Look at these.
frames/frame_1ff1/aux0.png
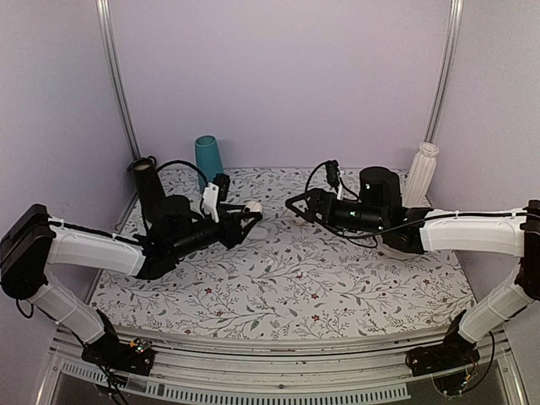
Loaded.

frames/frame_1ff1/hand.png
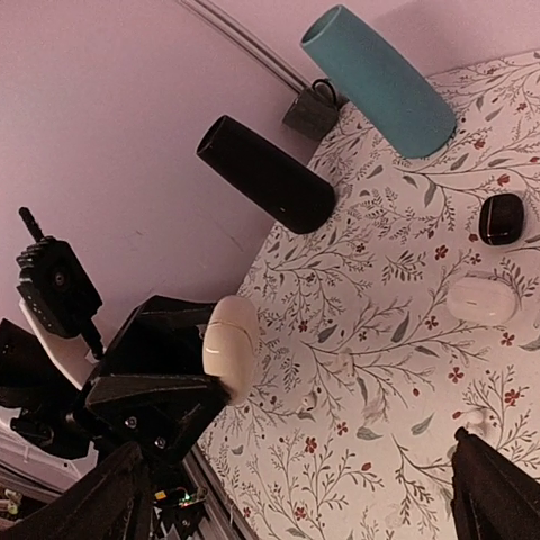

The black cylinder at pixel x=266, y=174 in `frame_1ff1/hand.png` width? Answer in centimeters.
8.6
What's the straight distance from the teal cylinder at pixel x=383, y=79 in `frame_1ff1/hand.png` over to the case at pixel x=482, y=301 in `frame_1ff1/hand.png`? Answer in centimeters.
26.7
